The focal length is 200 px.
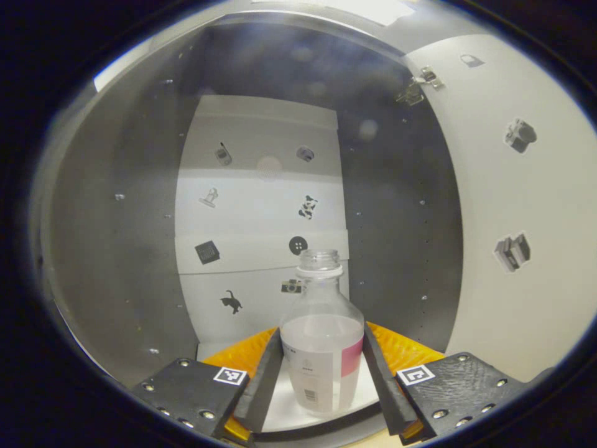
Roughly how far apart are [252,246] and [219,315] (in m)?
0.175

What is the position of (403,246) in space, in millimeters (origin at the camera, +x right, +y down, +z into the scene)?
(175, 43, 299)

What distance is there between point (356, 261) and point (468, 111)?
0.398 metres

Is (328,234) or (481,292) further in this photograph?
(328,234)

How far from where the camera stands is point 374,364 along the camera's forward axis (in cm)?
7.7

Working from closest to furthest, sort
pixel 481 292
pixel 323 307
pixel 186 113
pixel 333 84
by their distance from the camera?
pixel 323 307, pixel 481 292, pixel 186 113, pixel 333 84

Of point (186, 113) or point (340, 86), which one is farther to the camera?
point (340, 86)

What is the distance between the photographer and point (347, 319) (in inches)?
4.22

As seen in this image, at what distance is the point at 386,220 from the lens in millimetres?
337

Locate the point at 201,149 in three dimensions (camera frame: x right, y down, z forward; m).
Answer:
(-0.208, -0.176, 0.358)

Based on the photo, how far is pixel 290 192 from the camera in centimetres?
42.0

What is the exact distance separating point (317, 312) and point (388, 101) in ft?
1.375

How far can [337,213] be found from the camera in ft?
1.486

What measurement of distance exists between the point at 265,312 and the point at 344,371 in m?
0.303

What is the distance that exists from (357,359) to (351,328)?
35mm

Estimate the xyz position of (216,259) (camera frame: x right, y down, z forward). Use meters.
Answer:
(-0.156, 0.073, 0.348)

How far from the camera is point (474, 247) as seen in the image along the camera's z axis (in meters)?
0.169

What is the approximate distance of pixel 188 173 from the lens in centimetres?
34.3

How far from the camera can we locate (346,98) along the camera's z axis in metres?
0.398

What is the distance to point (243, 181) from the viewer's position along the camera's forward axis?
38.7cm

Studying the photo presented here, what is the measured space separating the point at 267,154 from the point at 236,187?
111 millimetres

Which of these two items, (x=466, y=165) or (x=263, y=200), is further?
(x=263, y=200)

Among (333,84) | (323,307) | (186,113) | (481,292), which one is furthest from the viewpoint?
(333,84)
